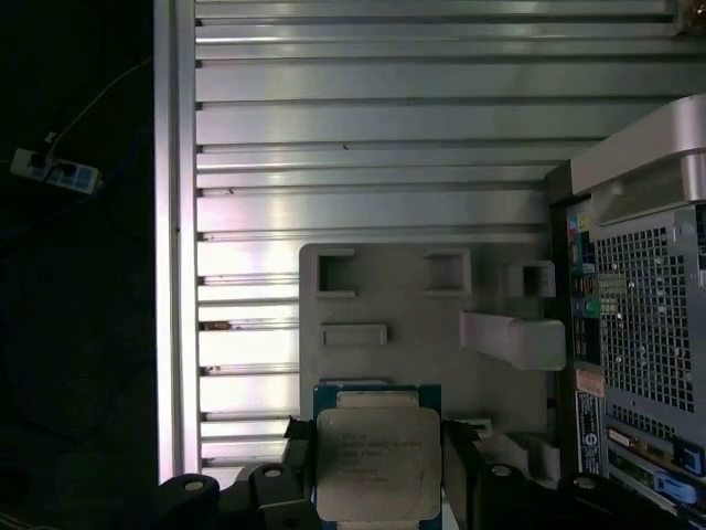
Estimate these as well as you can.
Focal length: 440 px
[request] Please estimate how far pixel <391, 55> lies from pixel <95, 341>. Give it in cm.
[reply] 112.1 centimeters
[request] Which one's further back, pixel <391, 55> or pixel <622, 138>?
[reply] pixel <391, 55>
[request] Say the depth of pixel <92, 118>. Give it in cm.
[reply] 118.9 centimeters
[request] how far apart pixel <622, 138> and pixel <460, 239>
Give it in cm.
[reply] 15.0 centimeters
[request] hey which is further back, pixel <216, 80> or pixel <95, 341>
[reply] pixel <95, 341>
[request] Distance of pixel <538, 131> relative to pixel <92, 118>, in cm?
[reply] 122.1 centimeters
